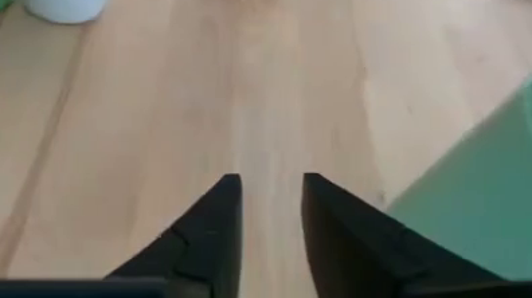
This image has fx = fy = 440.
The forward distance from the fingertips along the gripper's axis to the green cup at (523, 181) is 2.6 cm.
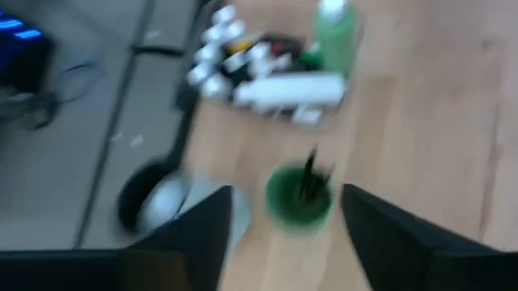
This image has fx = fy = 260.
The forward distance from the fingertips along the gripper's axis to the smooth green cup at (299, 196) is 20.0 cm.
